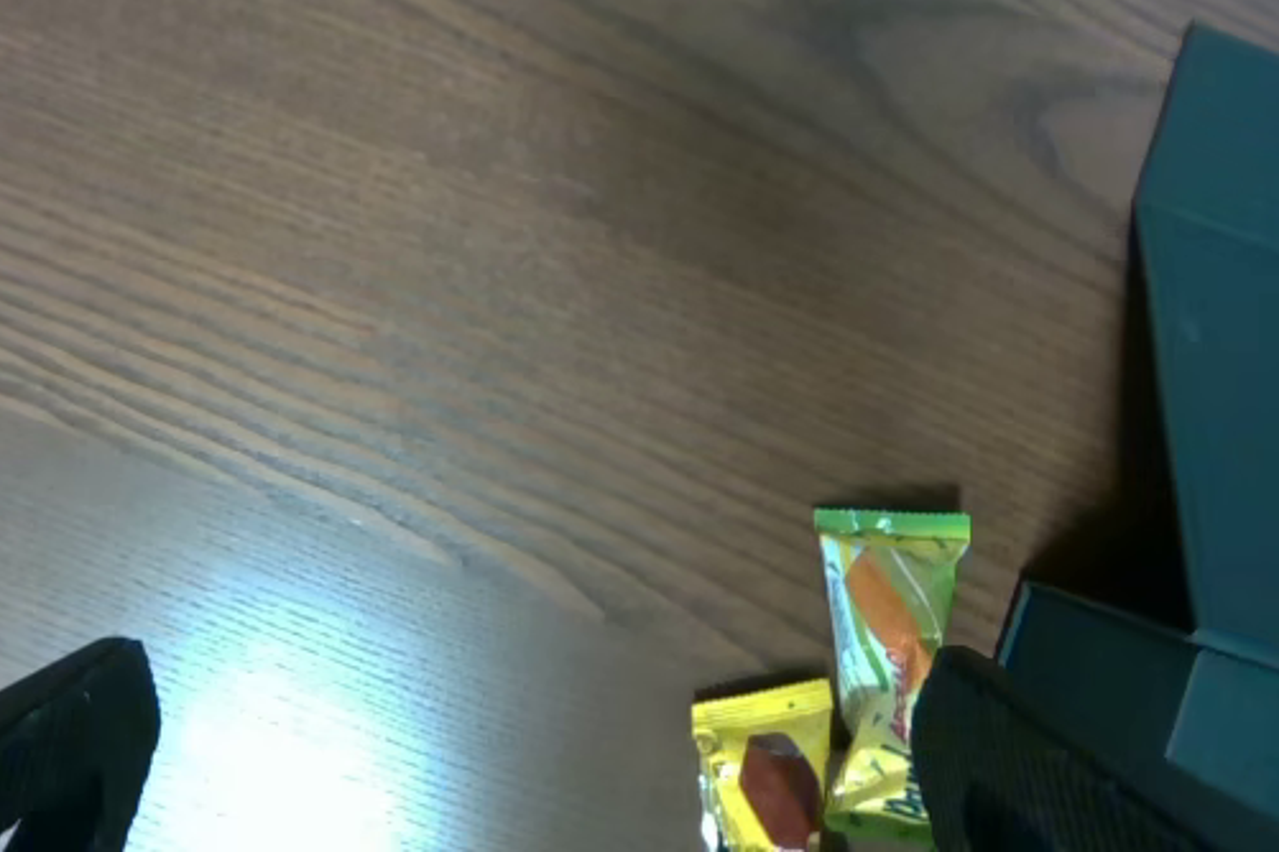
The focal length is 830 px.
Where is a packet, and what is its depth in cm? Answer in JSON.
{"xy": [759, 728], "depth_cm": 31.5}
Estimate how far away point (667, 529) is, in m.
0.33
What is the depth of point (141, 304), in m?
0.32
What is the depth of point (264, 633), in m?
0.32
